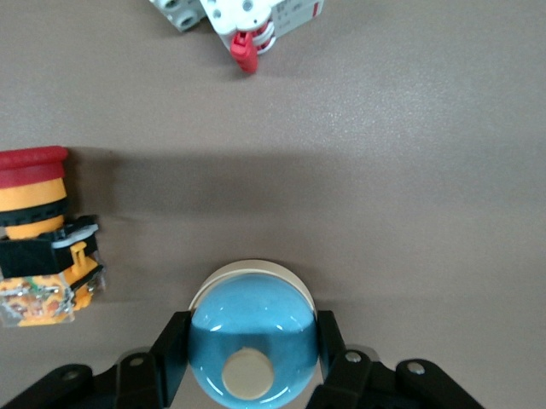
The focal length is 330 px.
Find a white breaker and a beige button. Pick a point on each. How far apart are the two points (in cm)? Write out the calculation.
White breaker: at (239, 17), depth ≈ 11.2 cm
Beige button: at (248, 375), depth ≈ 12.2 cm
Difference in the image plane ≈ 12.8 cm
Depth difference = 12.2 − 11.2 = 1.0 cm
Total distance = √(difference in the image plane² + depth difference²) = √(12.8² + 1.0²) = 12.8 cm
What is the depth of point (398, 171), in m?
0.153
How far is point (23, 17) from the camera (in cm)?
14.9
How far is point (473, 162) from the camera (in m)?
0.150
